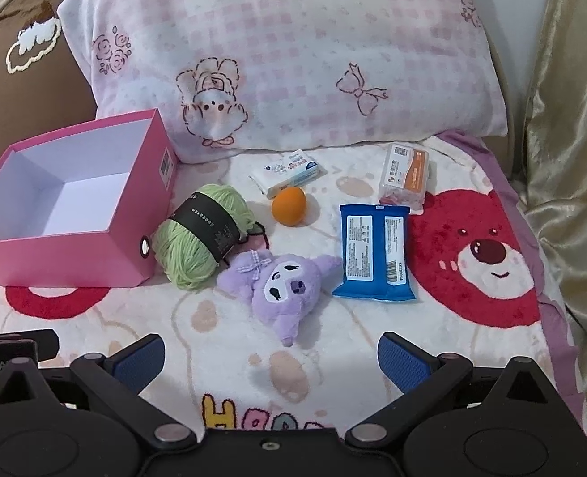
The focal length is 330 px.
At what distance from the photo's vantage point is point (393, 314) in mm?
323

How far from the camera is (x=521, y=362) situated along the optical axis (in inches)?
2.99

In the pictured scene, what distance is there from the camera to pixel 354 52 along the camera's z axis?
0.412 m

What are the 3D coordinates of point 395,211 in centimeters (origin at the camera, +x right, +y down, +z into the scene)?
(12.2, -3.3, 38.4)

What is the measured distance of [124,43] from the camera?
1.263 feet

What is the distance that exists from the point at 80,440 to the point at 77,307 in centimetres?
36.7

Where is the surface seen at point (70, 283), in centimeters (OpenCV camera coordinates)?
(-27.6, 5.2, 34.4)

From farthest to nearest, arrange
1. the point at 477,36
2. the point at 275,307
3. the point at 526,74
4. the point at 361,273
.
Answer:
1. the point at 526,74
2. the point at 477,36
3. the point at 361,273
4. the point at 275,307

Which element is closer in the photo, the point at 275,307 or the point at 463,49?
the point at 275,307

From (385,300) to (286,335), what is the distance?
10.7 cm

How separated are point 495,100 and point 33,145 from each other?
740mm

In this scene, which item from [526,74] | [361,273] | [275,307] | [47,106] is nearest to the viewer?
[275,307]

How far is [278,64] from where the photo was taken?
41.9 centimetres

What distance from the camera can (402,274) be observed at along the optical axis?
32.8 cm

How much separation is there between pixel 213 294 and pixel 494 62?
25.91 inches

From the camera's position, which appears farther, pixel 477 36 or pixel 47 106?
pixel 47 106

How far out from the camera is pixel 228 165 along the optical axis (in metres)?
0.464

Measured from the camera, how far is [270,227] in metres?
0.399

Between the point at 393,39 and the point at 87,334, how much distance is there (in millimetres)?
550

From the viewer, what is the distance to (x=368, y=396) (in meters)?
0.273

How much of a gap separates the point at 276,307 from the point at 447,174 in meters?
0.317

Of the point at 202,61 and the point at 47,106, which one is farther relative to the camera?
the point at 47,106

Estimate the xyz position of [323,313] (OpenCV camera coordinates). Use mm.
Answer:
(31, 75, 327)
